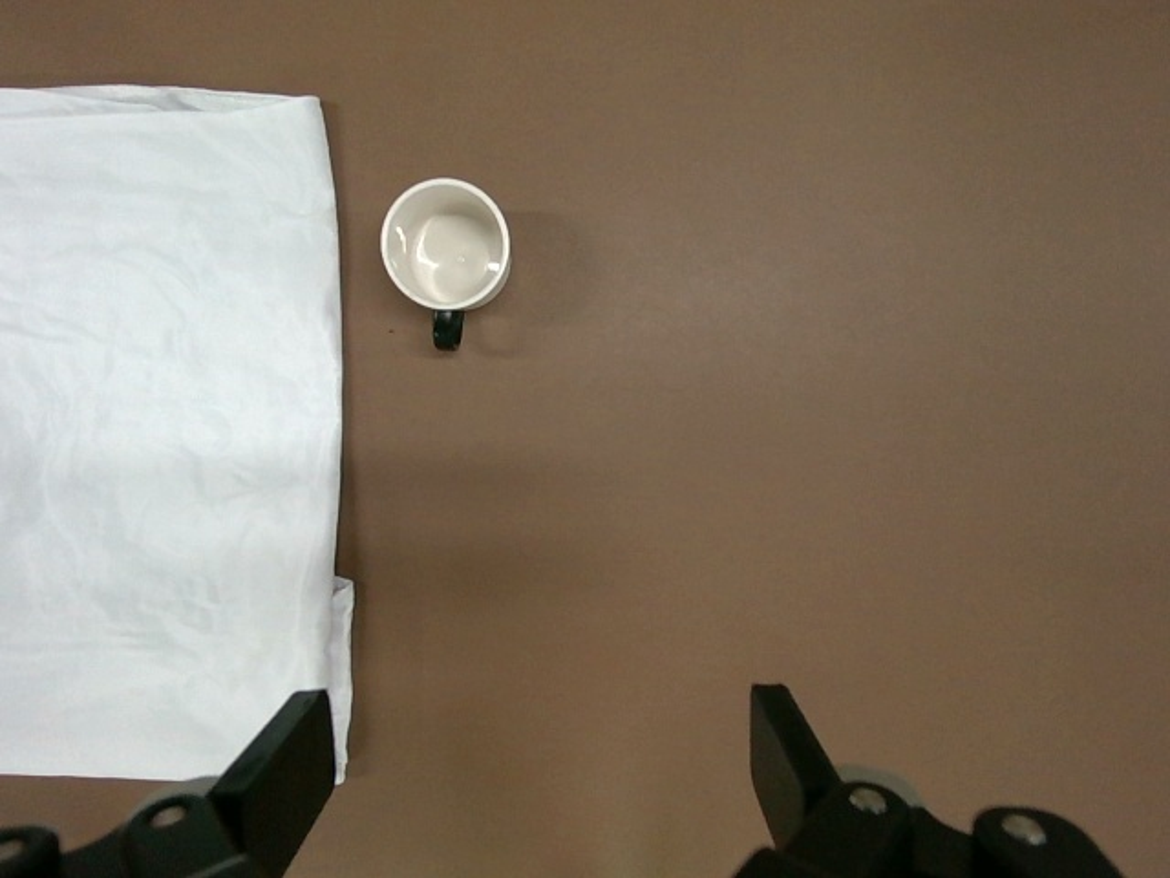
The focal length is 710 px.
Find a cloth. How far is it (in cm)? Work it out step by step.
Location: (172, 599)
Edges: (176, 88), (176, 778)
Size in pixels = 778 - 88 = 690 px
Physical size ≈ 59.1 cm
Depth = focal length × physical size / size in pixels = 710 × 59.1 / 690 = 60.8 cm
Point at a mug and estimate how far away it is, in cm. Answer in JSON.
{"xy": [445, 233], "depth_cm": 59.4}
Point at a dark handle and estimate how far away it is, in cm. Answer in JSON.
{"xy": [445, 321], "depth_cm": 54.4}
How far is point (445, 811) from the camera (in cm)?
65.0
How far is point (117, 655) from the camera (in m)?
0.613
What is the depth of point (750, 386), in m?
0.609
